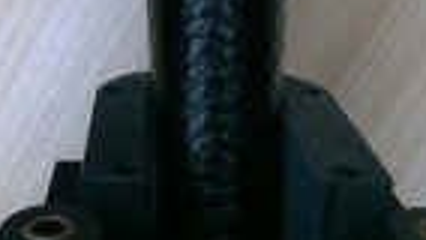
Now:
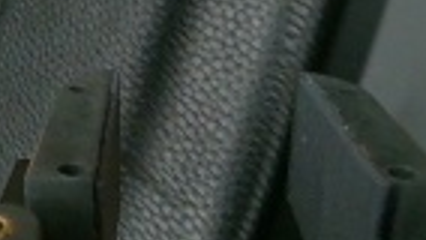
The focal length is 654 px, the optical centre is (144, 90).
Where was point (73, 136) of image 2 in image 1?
on the gripper
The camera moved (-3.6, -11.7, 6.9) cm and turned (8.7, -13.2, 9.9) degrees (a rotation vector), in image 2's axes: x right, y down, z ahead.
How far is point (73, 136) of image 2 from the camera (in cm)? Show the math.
Same point in image 1: it moves with the camera, so can't triangulate
Estimated depth ~ 8.6 cm
